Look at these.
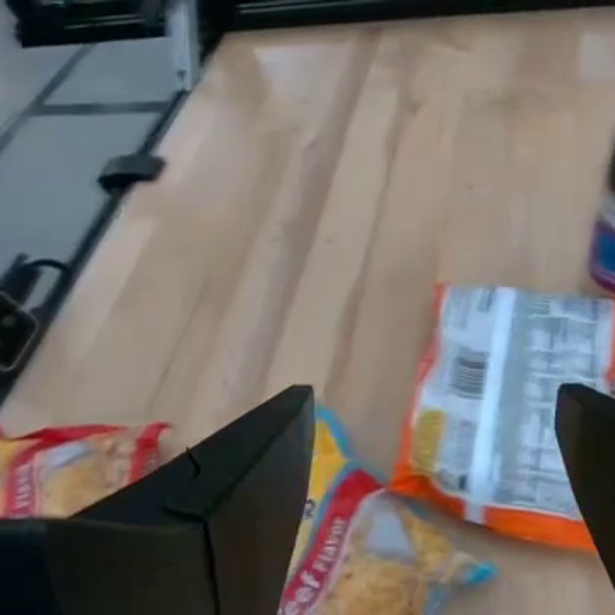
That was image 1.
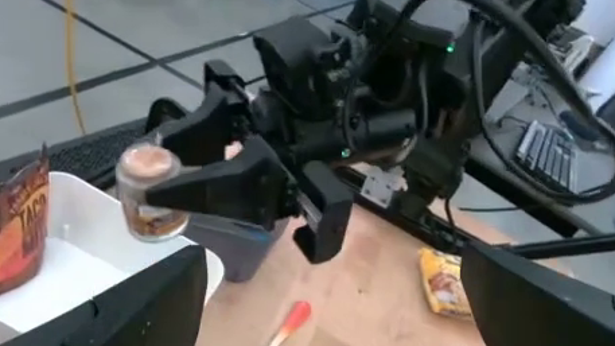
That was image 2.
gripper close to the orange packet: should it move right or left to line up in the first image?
right

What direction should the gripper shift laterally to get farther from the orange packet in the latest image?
right

